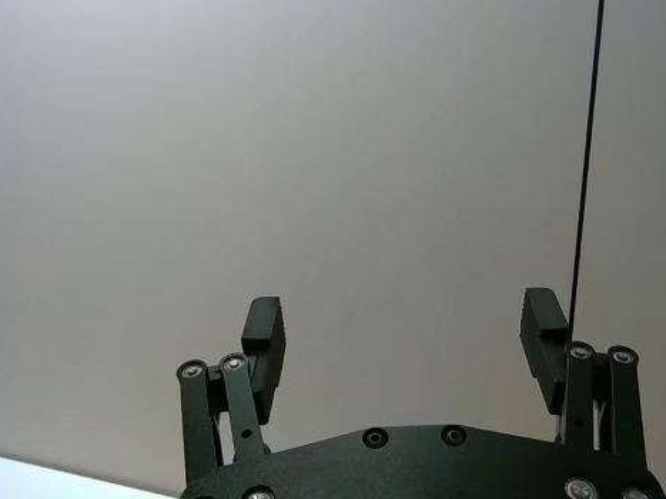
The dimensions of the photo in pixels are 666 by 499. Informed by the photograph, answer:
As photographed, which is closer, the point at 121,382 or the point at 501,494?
the point at 501,494

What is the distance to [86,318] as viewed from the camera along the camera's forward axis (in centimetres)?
66.6

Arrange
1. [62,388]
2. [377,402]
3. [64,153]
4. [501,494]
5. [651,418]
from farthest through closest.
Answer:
[62,388]
[64,153]
[377,402]
[651,418]
[501,494]

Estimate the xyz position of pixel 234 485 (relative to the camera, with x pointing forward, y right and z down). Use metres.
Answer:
(0.112, -0.019, 0.046)

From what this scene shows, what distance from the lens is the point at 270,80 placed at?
53.5cm

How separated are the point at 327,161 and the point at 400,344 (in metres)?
0.190

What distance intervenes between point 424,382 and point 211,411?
42.2 cm

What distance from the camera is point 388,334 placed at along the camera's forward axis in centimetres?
54.9

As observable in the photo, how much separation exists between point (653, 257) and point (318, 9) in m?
0.367

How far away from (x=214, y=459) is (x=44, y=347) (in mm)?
643

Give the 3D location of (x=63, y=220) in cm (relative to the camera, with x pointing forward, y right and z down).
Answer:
(64.6, -29.7, -3.3)

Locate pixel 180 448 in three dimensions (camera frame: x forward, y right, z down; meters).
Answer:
(0.662, -0.174, 0.229)

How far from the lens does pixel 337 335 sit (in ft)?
1.860

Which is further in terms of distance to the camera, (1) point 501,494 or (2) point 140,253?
(2) point 140,253

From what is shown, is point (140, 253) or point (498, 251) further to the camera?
point (140, 253)

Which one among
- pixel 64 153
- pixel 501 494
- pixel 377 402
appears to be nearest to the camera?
pixel 501 494

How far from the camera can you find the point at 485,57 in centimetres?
46.8

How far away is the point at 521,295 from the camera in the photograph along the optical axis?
499 millimetres

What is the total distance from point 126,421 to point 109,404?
0.029 m

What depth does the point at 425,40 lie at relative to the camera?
1.578ft

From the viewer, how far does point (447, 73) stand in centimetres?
48.1

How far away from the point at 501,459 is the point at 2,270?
28.24 inches

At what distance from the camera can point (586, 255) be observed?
0.473m
